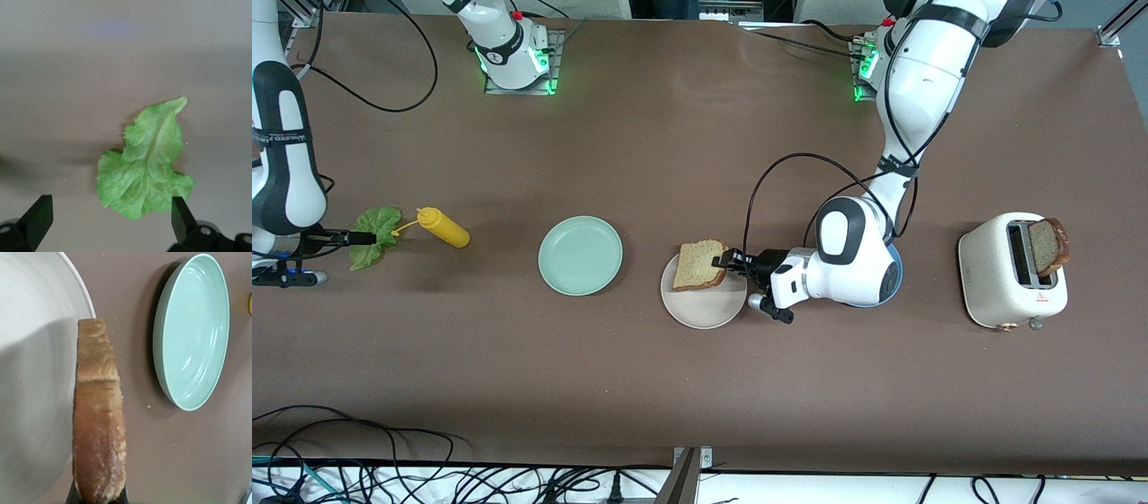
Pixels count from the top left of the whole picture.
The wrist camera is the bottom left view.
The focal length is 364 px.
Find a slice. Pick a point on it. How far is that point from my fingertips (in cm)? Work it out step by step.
Where the fingertips would meet: pixel (100, 487), depth ~ 16.4 cm
Slice: pixel (98, 421), depth ~ 12.5 cm
Ahead = object depth - fingertip depth = 12.5 - 16.4 = -3.9 cm
Right of the fingertips ~ 0.2 cm
Down from the fingertips ~ -3.8 cm
Distance = sqrt(ahead**2 + right**2 + down**2) = sqrt((-3.9)**2 + 0.2**2 + (-3.8)**2) = 5.4 cm
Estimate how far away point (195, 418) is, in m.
0.55
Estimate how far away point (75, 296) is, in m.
0.28
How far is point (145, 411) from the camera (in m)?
0.42
